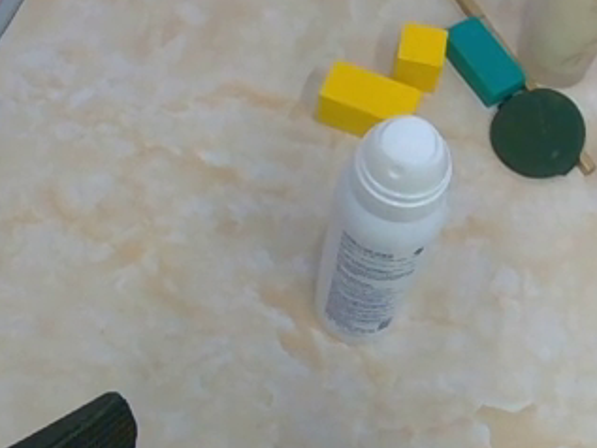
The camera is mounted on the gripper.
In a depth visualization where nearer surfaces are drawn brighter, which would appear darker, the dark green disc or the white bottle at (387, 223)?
the dark green disc
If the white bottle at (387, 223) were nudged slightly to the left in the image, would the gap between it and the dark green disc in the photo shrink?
no
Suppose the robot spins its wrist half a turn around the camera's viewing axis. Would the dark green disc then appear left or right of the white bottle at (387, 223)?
left
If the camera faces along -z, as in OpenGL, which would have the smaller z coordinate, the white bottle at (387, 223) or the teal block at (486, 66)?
the teal block
